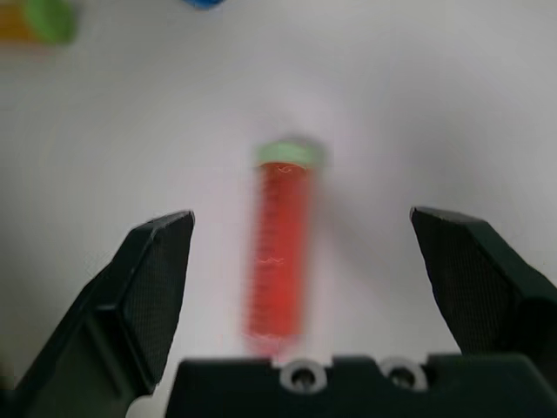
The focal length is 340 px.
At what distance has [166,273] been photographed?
78 mm

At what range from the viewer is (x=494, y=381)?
4.9 cm

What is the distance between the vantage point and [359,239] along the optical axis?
0.186m

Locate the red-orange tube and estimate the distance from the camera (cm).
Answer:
(282, 246), 17.7 cm

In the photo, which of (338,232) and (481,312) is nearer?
(481,312)

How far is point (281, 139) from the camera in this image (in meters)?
0.204

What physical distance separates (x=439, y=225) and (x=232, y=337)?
131mm

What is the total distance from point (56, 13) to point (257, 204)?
0.653 feet

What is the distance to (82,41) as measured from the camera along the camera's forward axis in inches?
9.56

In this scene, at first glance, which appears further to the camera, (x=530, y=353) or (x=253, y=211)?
(x=253, y=211)

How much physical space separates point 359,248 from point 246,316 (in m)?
0.070

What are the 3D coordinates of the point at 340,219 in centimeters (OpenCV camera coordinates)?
(3.7, 0.6, 19.0)

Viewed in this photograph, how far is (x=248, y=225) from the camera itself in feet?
0.638

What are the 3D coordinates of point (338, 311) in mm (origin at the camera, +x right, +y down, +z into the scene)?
(34, 54, 179)

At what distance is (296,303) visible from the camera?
17.6cm

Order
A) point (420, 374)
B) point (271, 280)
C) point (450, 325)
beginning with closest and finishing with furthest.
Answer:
1. point (420, 374)
2. point (450, 325)
3. point (271, 280)

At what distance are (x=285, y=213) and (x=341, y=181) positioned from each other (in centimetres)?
3.9

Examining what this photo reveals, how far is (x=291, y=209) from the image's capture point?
0.182 m
